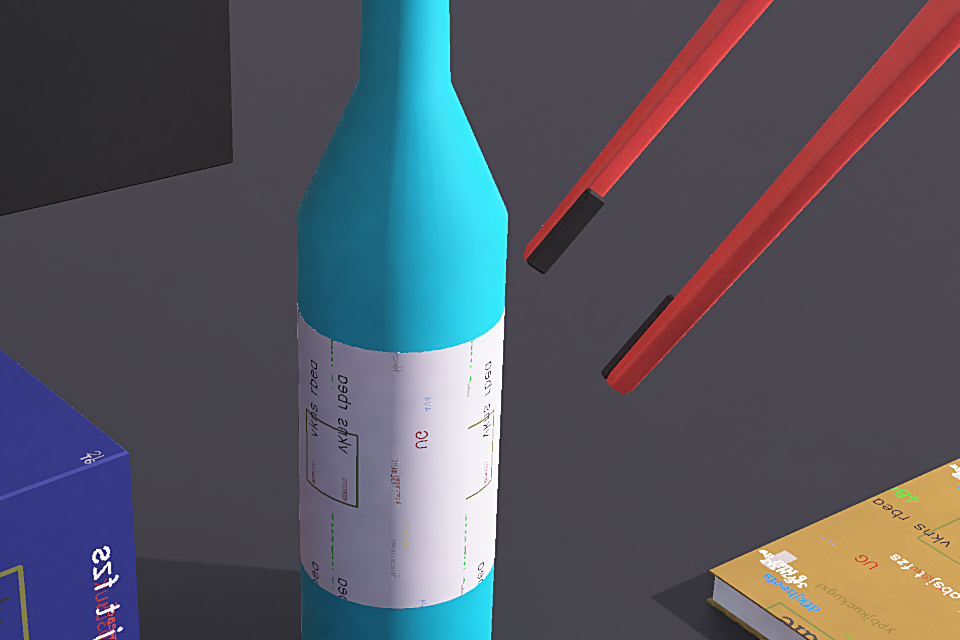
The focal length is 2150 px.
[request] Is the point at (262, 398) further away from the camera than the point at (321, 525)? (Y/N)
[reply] Y
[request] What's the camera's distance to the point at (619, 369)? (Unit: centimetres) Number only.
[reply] 41.0
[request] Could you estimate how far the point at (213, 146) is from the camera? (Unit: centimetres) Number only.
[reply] 91.4
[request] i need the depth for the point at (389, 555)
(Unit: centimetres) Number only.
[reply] 79.9
